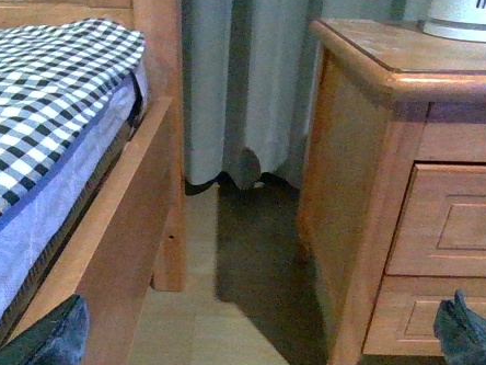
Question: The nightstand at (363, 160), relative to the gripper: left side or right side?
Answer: Right.

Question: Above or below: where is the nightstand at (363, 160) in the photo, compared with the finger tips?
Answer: Above.

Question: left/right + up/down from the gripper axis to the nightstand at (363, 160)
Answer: Right by 152 mm and down by 115 mm.

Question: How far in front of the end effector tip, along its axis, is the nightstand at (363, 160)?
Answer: 379 mm.

